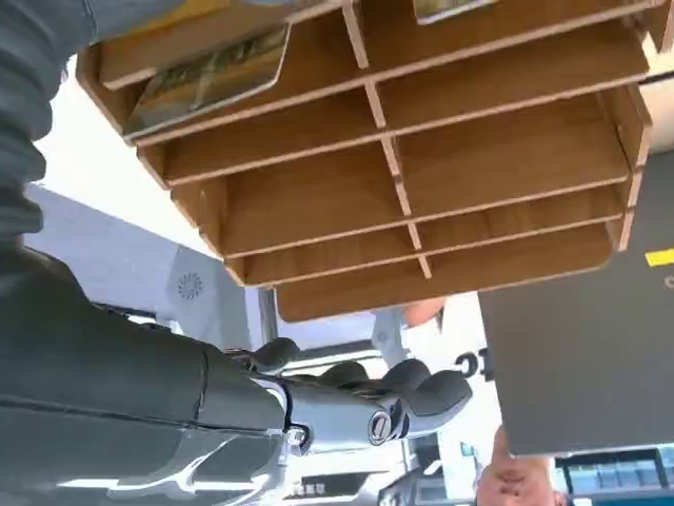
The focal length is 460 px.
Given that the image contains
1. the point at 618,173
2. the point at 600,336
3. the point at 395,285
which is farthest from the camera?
the point at 600,336

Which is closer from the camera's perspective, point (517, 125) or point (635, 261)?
point (517, 125)

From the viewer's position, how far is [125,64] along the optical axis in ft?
0.550

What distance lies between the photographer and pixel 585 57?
167mm

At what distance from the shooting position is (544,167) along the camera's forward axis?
0.207m

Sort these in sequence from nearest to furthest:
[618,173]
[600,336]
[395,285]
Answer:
1. [618,173]
2. [395,285]
3. [600,336]

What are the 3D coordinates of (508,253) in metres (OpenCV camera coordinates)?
(0.095, 0.000, 0.251)

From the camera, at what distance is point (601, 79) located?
162 millimetres

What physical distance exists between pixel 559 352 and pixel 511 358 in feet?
0.126

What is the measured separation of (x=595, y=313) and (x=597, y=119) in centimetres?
22.1

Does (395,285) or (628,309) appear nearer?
(395,285)

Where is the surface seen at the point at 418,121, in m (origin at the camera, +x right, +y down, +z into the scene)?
(0.032, -0.052, 0.179)

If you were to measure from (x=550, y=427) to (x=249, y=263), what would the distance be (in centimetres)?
26.3

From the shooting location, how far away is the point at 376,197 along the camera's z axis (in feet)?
0.743

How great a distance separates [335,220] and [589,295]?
0.268 metres

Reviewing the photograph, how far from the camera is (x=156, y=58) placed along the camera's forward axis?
6.45 inches

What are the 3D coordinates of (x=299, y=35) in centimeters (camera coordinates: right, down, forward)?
(-1.5, -8.7, 18.2)

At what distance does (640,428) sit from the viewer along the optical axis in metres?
0.323

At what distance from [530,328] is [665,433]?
0.118 m

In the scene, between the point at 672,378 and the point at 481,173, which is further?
the point at 672,378

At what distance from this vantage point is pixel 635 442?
321 mm

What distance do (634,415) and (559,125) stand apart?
24.5 centimetres

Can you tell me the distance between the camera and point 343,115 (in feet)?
0.622
